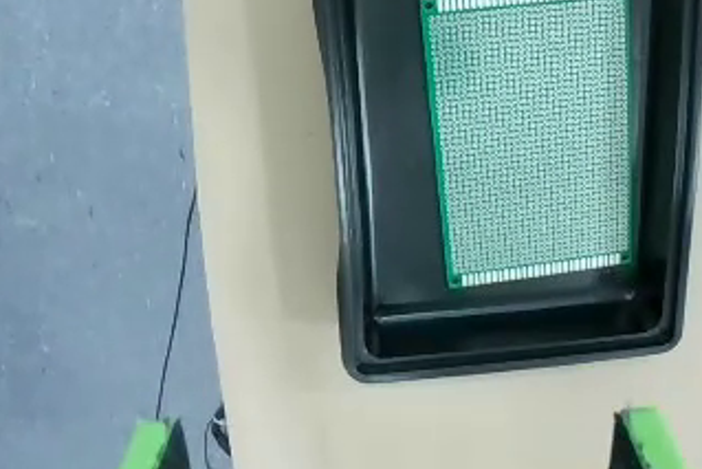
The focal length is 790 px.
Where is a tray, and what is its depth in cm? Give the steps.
Position in the image: (692, 89)
Edges: (331, 126), (700, 117)
Size in pixels = √((700 - 331)² + (126 - 117)²) = 369 px
Real size ≈ 13.3 cm
Distance = focal length × real size / size in pixels = 790 × 13.3 / 369 = 28.5 cm
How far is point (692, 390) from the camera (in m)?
0.36
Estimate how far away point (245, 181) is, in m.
0.31
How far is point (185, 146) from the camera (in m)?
1.19
